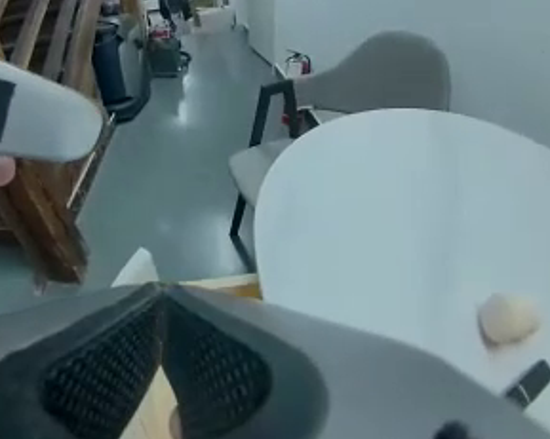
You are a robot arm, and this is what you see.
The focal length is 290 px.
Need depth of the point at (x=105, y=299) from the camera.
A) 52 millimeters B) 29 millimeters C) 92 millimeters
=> C)
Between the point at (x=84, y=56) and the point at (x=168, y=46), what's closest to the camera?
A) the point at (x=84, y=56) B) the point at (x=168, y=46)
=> A)
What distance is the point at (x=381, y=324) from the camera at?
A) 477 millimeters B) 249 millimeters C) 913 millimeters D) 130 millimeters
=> B)
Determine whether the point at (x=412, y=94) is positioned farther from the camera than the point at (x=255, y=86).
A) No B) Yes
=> A)
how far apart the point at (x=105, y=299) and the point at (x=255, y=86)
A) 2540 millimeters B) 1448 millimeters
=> A)
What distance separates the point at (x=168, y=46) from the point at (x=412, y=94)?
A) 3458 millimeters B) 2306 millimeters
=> B)
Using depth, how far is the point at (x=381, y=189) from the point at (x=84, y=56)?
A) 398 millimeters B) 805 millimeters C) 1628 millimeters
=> C)
